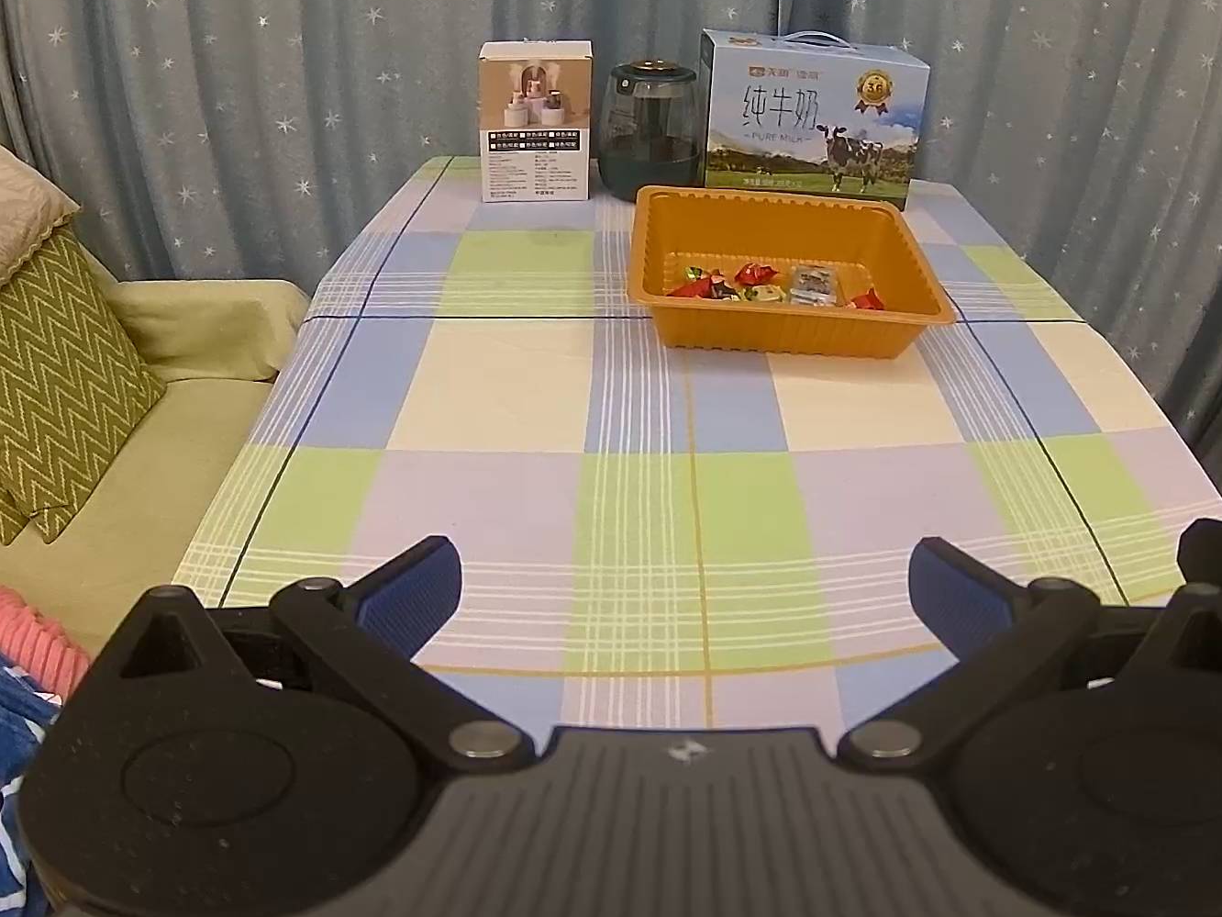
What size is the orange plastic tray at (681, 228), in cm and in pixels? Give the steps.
Real size ≈ 27.4 cm
Edges: (629, 264), (938, 280)
Size in pixels = √((938 - 629)² + (280 - 264)²) = 309 px
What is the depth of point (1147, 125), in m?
1.028
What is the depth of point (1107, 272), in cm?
122.8
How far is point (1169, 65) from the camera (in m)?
0.940
